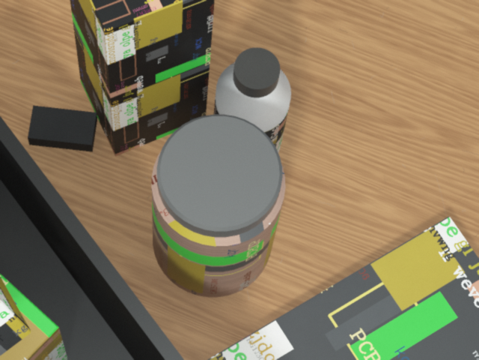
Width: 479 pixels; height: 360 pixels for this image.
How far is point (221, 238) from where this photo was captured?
0.820 m

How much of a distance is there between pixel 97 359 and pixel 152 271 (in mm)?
73

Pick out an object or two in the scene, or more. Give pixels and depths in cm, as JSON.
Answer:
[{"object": "block", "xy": [62, 128], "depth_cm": 95.7}]

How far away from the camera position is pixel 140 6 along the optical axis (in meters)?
0.792

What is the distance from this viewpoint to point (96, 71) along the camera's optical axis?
0.886 meters

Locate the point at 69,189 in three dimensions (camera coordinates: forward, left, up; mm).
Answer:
(954, 121, -7)

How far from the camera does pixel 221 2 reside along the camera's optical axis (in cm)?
101.5

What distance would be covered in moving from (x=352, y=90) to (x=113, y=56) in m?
0.238

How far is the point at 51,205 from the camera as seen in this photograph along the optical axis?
82.2 cm

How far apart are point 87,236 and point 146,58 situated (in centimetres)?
11.9

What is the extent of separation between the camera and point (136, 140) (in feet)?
3.135

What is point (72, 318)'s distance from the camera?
91.7 centimetres

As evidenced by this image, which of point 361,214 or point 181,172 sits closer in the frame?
point 181,172

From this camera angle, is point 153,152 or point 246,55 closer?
point 246,55

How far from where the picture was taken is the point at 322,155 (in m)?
0.974

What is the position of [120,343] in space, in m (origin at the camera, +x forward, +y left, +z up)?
(0.913, 0.081, -0.111)

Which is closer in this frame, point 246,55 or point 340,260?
point 246,55

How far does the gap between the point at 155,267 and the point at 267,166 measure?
15.5 centimetres
